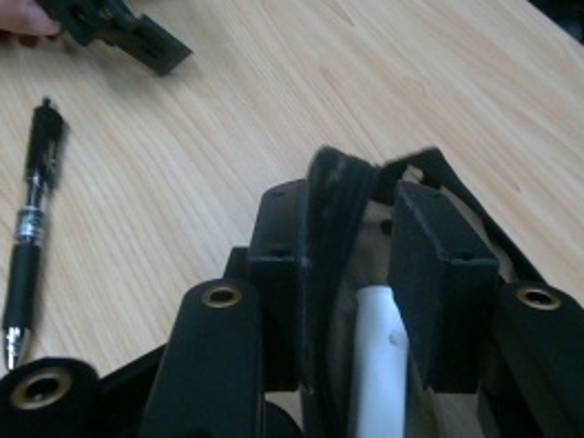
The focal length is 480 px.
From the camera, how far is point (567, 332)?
6.3 centimetres

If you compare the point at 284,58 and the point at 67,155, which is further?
the point at 284,58

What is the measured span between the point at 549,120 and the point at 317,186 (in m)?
0.243

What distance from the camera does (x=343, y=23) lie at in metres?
0.366

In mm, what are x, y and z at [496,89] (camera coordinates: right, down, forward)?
(155, -98, 356)

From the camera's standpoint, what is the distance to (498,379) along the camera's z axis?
71 millimetres

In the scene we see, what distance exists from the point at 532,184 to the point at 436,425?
174 mm

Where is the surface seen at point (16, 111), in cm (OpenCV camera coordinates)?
(-15.3, -6.0, 26.6)

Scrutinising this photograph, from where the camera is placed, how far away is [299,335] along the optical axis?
0.260ft

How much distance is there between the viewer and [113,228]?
9.39 inches

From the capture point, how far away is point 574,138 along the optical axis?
1.123ft

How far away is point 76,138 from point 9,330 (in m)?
0.111

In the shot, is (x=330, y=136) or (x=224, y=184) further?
(x=330, y=136)

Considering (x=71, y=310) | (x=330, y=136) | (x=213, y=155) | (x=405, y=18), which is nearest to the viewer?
(x=71, y=310)

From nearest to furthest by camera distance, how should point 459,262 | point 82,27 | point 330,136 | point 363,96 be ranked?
point 459,262 < point 82,27 < point 330,136 < point 363,96

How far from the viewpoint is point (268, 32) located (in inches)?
13.58

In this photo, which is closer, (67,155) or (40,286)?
(40,286)

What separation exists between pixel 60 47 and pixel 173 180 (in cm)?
12.5

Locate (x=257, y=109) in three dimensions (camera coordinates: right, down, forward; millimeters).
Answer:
(-21, -69, 300)

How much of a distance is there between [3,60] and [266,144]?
0.165 metres

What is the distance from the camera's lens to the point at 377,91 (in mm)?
329

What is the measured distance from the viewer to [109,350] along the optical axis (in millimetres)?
208

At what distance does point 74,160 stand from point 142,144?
0.036m
